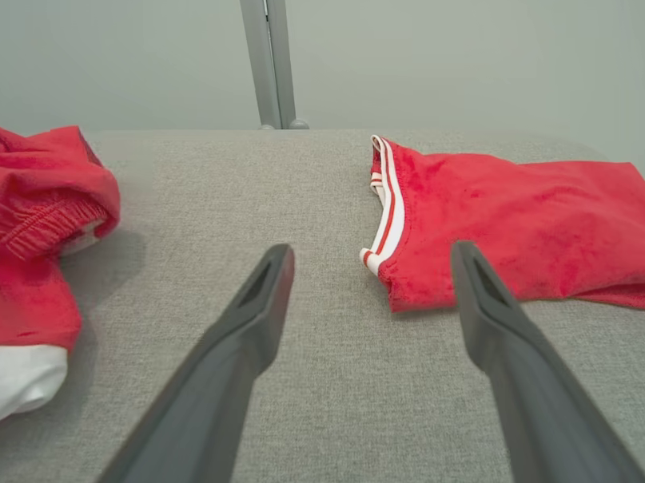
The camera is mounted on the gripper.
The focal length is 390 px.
Operator: I'd like the distance from the camera to the spot at x=519, y=424. Tell me briefly.
Robot: 62 millimetres, roughly.
Operator: Depth estimate for the spot at x=401, y=311, please. Tell me briefly.
Robot: It's 231 millimetres away.
Operator: Find which of the spot at x=443, y=402 and the spot at x=237, y=162 lies farther from the camera. Tell me briefly.
Robot: It's the spot at x=237, y=162.
